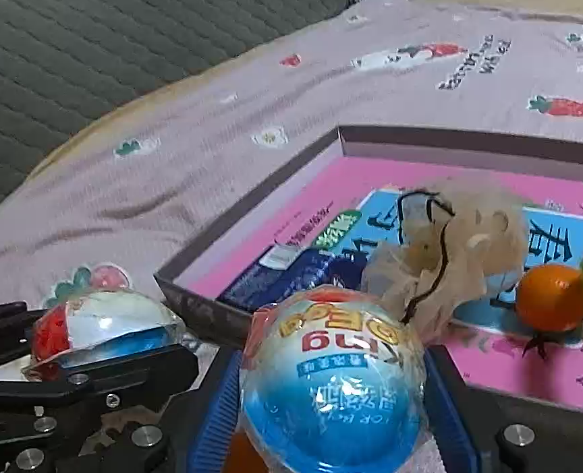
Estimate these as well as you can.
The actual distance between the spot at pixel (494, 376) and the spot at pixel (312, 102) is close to 0.403 m.
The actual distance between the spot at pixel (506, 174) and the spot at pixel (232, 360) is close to 0.271 m.
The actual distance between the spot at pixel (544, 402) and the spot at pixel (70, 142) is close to 0.769 m.
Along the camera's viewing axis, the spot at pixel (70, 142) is 0.663 m out.
